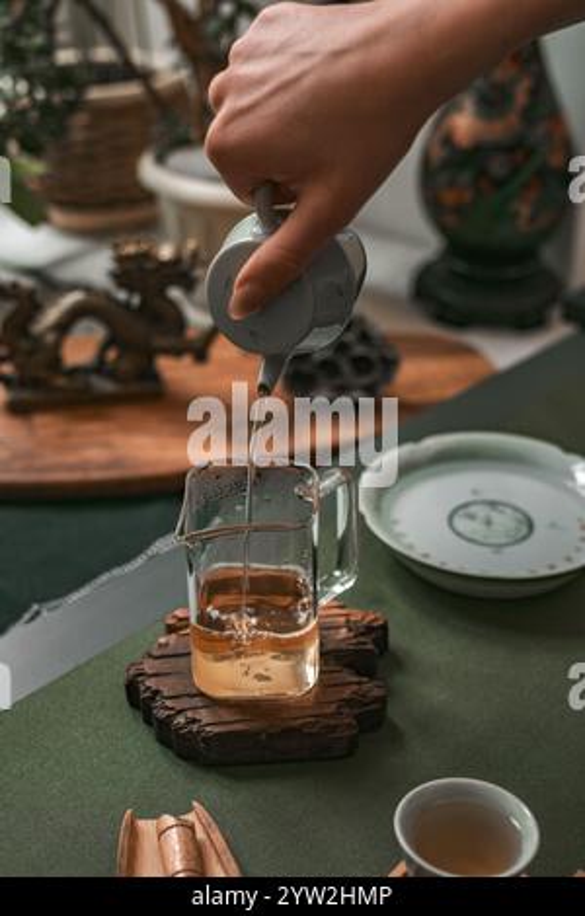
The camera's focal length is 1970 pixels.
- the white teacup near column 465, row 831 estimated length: 7 cm.
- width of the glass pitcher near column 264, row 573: 9 cm.
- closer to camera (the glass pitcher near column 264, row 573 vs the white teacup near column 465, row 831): The white teacup.
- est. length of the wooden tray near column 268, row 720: 13 cm.
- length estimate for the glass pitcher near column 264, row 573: 13 cm.
